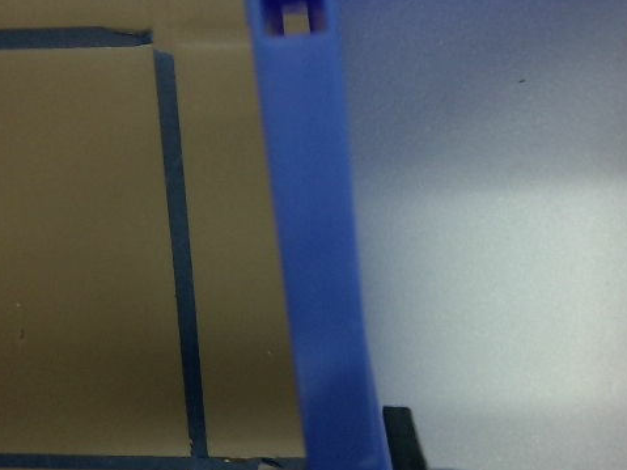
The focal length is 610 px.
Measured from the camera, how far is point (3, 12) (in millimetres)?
305

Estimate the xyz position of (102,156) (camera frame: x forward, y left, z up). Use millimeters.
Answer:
(319, 110, 41)

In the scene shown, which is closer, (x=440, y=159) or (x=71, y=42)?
(x=440, y=159)

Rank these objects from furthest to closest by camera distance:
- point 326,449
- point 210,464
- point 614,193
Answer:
point 210,464
point 614,193
point 326,449

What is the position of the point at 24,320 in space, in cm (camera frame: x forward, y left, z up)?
(34.5, 16.3, -4.8)

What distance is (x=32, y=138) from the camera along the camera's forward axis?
319mm

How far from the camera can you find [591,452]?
0.778ft

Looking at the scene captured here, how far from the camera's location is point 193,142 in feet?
1.032

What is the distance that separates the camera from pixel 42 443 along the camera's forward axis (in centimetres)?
36.4

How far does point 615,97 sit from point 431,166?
6.7 centimetres

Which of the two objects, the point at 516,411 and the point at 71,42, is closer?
the point at 516,411

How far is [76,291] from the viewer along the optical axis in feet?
1.111

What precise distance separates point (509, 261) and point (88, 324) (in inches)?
9.30

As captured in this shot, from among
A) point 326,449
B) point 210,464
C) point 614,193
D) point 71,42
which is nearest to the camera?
point 326,449

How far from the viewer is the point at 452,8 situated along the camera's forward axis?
0.659 feet

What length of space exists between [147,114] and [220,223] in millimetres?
67

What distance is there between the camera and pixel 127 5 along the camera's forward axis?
0.985 feet

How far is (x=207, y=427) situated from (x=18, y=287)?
0.434 ft

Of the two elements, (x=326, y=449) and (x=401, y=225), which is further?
(x=401, y=225)

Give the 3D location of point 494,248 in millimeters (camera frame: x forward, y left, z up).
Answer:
(221, -66, -5)

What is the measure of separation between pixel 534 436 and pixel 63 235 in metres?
0.254

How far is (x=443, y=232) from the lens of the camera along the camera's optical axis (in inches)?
8.66

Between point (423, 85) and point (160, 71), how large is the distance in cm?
15.5
